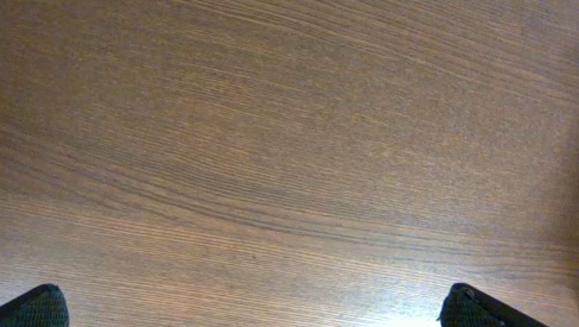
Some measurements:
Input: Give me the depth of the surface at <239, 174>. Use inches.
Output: Around 12.3 in
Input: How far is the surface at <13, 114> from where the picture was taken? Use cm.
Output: Around 27.0 cm
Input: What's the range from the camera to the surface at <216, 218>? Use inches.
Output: Around 12.2 in
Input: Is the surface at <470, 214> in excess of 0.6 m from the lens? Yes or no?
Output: No
